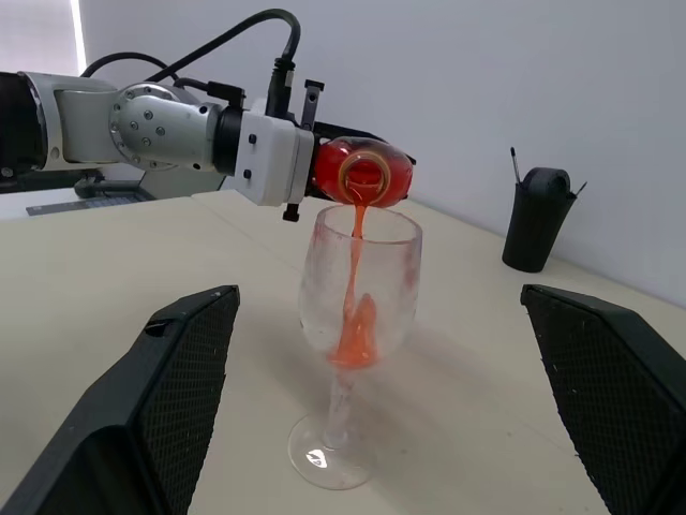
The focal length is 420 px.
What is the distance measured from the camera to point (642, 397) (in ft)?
0.210

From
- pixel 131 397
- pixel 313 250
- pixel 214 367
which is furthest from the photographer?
pixel 313 250

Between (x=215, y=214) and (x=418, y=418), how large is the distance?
0.509 meters

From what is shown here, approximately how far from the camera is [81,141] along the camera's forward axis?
0.910 feet

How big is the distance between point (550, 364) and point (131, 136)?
28.4 centimetres

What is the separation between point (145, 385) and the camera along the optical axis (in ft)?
0.200

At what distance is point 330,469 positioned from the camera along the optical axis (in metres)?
0.296

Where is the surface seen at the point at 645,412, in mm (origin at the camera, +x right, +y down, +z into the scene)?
(47, 24, 64)

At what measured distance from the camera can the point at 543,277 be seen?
0.634m

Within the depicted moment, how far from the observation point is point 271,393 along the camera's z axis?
355 mm

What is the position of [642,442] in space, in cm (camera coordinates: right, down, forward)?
(4.7, 2.9, 6.4)

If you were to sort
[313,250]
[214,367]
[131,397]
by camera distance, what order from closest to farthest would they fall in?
[131,397] < [214,367] < [313,250]

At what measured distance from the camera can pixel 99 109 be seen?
276 mm

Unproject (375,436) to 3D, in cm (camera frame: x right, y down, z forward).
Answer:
(2.9, 14.2, 32.8)

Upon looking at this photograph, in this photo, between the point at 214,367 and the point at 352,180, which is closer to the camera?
the point at 214,367

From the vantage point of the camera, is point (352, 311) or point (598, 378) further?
point (352, 311)

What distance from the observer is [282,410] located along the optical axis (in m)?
0.340

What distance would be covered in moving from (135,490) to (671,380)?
81mm

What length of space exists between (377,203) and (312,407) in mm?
189

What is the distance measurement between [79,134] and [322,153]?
163 millimetres

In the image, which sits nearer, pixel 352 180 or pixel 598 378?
pixel 598 378

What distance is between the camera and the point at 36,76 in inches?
10.14

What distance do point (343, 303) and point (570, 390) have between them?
0.154 metres
